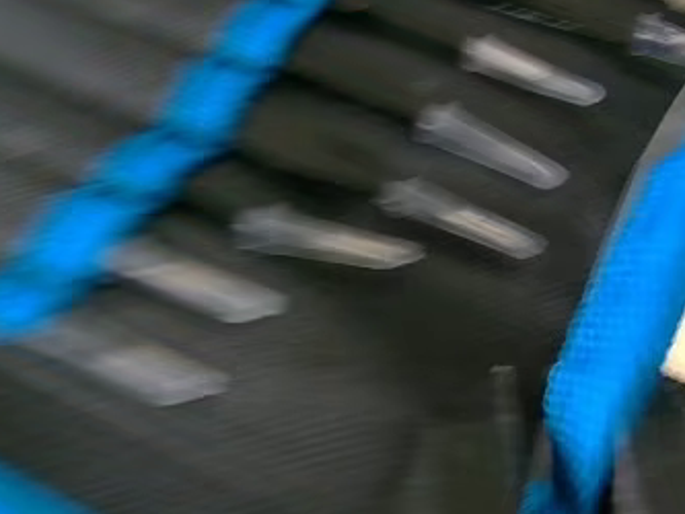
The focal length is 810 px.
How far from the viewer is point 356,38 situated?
161 millimetres

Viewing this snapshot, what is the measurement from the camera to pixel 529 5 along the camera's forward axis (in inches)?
6.51

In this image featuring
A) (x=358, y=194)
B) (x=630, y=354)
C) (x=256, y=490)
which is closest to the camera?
(x=630, y=354)

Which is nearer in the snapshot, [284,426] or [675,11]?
[284,426]

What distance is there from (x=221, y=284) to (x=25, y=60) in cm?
6.3

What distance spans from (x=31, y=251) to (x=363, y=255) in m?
0.051

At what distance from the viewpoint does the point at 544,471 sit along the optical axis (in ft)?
0.242

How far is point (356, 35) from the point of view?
16.1 cm

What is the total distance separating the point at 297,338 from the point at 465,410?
0.156 ft

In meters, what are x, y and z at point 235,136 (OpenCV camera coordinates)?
(-0.018, -0.021, 0.146)

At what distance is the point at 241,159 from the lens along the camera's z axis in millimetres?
146

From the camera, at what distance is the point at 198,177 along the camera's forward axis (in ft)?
0.465

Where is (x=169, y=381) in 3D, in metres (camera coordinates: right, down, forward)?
(-0.024, 0.018, 0.118)

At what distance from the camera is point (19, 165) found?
0.471ft

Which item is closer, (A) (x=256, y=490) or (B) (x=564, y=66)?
(A) (x=256, y=490)

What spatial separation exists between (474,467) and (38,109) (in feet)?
0.371

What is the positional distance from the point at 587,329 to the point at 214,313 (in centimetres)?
6.1

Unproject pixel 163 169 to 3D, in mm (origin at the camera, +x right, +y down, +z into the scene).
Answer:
(-29, -14, 142)

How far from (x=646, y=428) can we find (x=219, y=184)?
0.089m

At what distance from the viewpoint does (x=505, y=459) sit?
0.067m

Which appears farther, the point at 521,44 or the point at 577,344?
the point at 521,44

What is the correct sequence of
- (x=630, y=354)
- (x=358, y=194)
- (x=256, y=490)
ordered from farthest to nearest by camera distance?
(x=358, y=194), (x=256, y=490), (x=630, y=354)

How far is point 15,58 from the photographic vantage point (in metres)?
0.158
